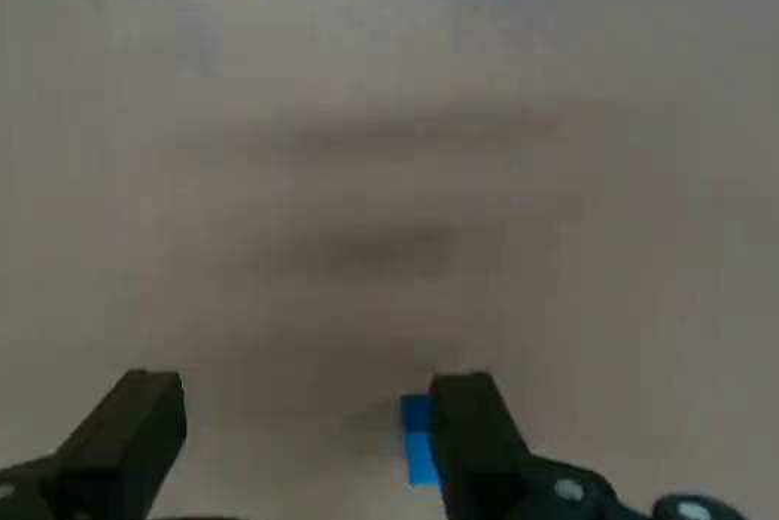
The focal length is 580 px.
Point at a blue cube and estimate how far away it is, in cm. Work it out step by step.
Location: (416, 440)
Edges: (414, 396), (424, 486)
Apparent span = sqrt((424 - 414)^2 + (486 - 396)^2) = 91 px
Physical span ≈ 6.6 cm
Depth = focal length * physical span / apparent span = 580 * 6.6 / 91 = 42.1 cm
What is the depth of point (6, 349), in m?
0.47
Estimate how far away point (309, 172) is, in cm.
42.0
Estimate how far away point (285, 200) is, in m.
0.43
